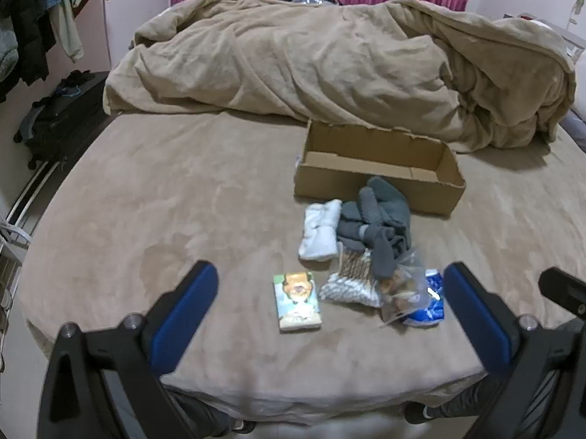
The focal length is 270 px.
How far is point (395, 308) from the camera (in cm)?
26.7
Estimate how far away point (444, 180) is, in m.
0.447
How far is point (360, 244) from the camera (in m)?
0.313
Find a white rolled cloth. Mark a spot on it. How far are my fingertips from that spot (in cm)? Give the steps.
Where the fingertips would meet: pixel (327, 259), depth ≈ 13.1 cm
White rolled cloth: pixel (320, 235), depth ≈ 32.0 cm
Ahead = object depth − fingertip depth = 32.0 − 13.1 = 18.9 cm
Right of the fingertips ≈ -0.9 cm
Down from the fingertips ≈ 2.0 cm
Distance = √(ahead² + right² + down²) = √(18.9² + (-0.9)² + 2.0²) = 19.0 cm
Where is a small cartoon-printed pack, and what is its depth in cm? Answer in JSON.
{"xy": [298, 301], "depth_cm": 27.6}
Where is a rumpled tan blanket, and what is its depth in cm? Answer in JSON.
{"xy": [331, 58], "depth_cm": 50.0}
